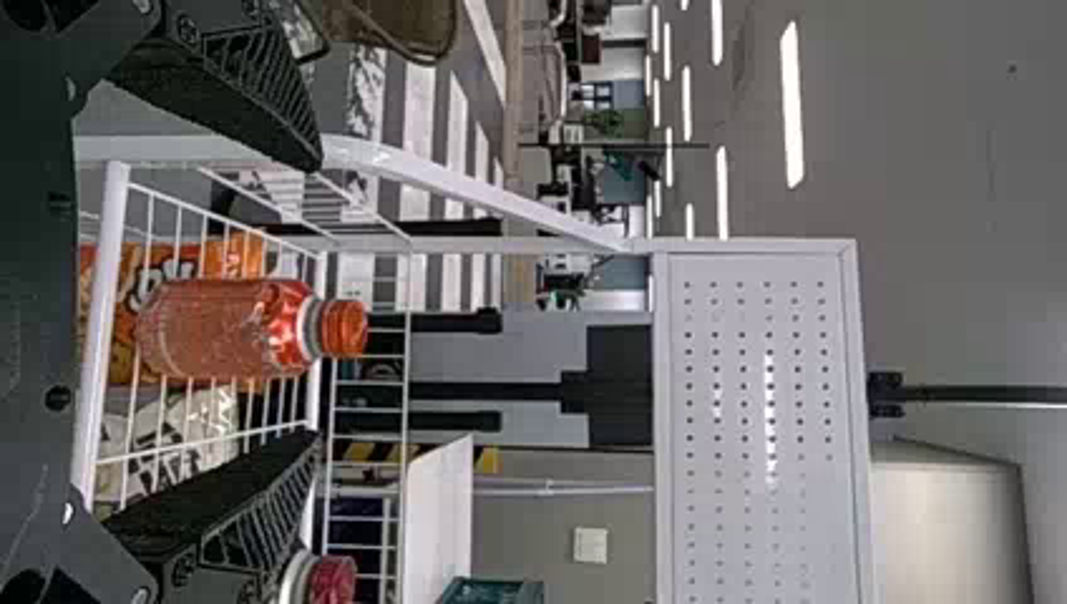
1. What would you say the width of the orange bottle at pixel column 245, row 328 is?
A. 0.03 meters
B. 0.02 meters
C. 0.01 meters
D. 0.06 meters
D
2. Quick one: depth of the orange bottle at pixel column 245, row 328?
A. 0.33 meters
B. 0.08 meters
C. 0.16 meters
A
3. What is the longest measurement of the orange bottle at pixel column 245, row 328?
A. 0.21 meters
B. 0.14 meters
B
